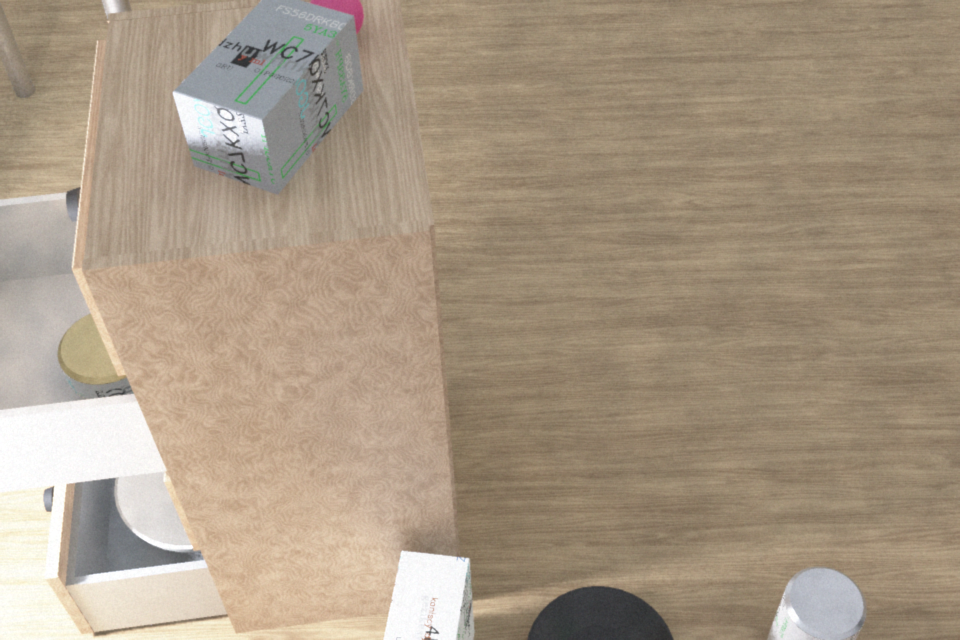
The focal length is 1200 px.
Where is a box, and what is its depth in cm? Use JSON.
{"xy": [271, 92], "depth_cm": 79.0}
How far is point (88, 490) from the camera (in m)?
1.217
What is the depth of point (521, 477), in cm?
132.0
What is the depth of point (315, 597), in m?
1.176
